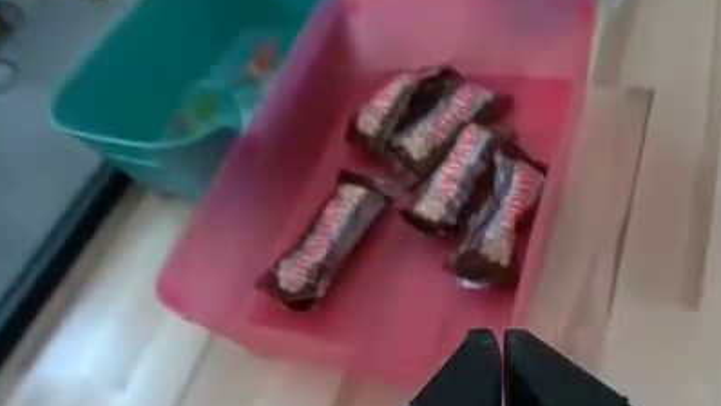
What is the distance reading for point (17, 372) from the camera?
39.9 centimetres

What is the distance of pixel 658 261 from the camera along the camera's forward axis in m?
0.299

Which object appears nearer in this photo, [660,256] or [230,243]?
[660,256]

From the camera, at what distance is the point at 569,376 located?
79mm

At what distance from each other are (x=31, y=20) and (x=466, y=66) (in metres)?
2.878

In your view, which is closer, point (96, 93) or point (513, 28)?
point (513, 28)

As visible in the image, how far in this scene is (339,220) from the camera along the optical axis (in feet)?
1.185

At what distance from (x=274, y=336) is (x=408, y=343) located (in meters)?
0.075

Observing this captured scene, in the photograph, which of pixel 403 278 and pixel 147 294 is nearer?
pixel 403 278

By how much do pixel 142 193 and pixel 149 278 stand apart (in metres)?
0.081

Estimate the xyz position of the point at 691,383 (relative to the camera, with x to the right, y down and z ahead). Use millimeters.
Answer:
(158, 86, 256)

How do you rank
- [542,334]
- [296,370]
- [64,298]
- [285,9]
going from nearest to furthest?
1. [542,334]
2. [296,370]
3. [64,298]
4. [285,9]

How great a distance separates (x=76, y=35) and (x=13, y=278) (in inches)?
96.82

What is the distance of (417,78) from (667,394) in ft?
0.826

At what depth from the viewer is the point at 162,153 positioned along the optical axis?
36.8cm

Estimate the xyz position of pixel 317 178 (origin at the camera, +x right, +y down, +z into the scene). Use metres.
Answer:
(-0.028, -0.016, 0.414)

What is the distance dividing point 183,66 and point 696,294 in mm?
411

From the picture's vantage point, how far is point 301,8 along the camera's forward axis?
1.623ft

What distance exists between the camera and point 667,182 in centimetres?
32.6

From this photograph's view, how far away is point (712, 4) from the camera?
0.399 metres

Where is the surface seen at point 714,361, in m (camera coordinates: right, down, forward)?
(0.172, 0.077, 0.258)

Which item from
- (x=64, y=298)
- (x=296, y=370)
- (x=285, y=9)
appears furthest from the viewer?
(x=285, y=9)

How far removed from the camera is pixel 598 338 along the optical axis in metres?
0.285
